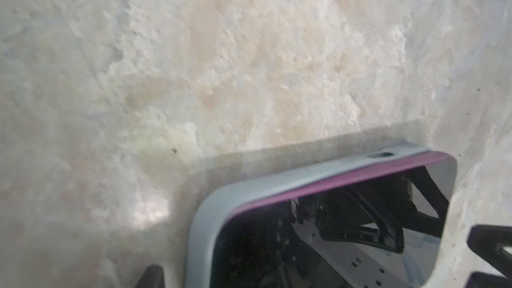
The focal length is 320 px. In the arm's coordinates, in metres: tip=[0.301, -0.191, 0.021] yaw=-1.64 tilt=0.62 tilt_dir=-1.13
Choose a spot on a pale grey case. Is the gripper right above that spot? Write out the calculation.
Pale grey case: at (197, 249)
Where the gripper would land: (217, 282)
Error right in the picture ≈ -0.005 m
Error up in the picture ≈ 0.009 m
Picture right, in the arm's axes = (cos(yaw), sin(yaw)) = (cos(-1.64), sin(-1.64)) = (-0.069, -0.998)
Picture up, in the arm's axes = (-sin(yaw), cos(yaw)) = (0.998, -0.069)
Move = error right × picture right + error up × picture up = -0.005 × (-0.069, -0.998) + 0.009 × (0.998, -0.069) = (0.009, 0.004) m
Goal = tip + move = (0.301, -0.191) + (0.009, 0.004) = (0.310, -0.187) m
Distance to move = √(0.009² + 0.004²) = 0.010 m
Lined up (within 0.02 m)? 0.010 < 0.02, so yes
